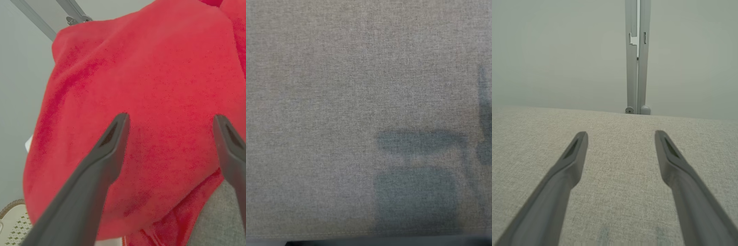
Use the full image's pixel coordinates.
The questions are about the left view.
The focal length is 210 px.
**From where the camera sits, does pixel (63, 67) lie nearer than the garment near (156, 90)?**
no

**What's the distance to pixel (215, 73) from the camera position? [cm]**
10.9 cm

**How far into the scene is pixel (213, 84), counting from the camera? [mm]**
107 mm

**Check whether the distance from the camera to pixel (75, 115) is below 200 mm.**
yes

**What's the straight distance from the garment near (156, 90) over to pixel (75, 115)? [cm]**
5.0 cm

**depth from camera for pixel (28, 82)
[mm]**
564 mm

